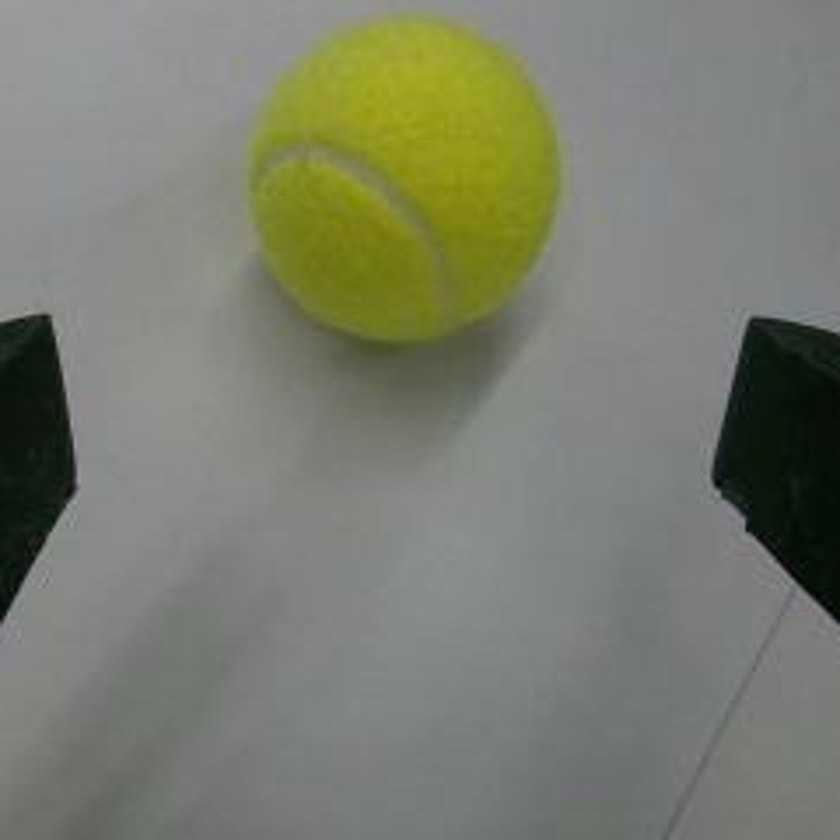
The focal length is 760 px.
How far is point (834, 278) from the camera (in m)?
0.219
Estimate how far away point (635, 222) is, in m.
0.217
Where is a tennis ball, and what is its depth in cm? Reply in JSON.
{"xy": [404, 180], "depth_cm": 13.7}
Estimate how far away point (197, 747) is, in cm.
14.2
